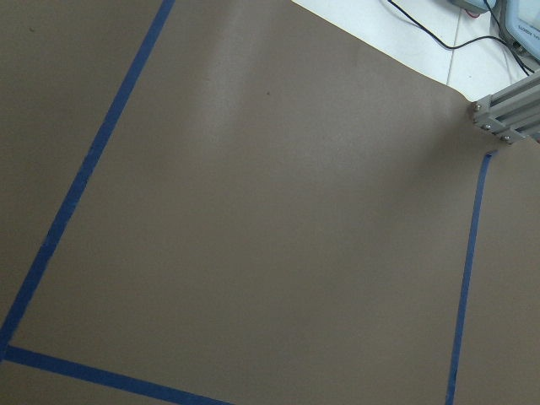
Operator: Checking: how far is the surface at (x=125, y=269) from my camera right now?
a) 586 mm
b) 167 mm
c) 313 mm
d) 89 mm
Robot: c
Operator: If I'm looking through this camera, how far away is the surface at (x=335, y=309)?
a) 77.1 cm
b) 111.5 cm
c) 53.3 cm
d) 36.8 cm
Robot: d
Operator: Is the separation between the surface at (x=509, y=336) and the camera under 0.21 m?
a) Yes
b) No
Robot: b
